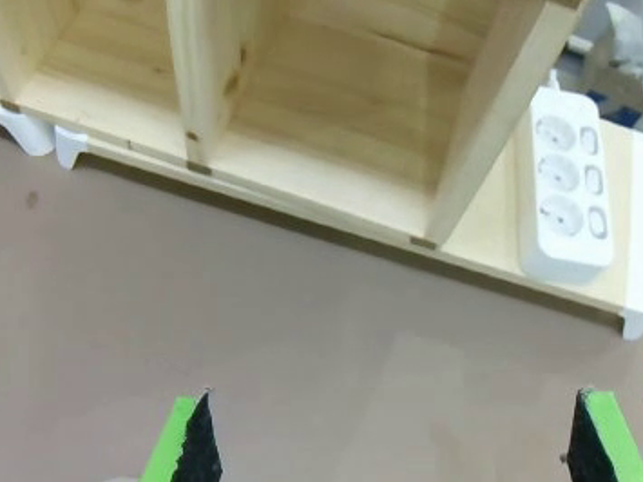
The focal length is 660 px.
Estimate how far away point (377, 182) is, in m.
0.52
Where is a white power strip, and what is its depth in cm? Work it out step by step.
Pixel: (564, 200)
Endpoints: (518, 186), (607, 182)
Apparent span = √((607 − 518)² + (186 − 182)²) = 89 px
Real span ≈ 7.8 cm
Distance = focal length × real span ÷ apparent span = 660 × 7.8 ÷ 89 = 57.8 cm
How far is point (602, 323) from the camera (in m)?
0.58
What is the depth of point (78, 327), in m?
0.49
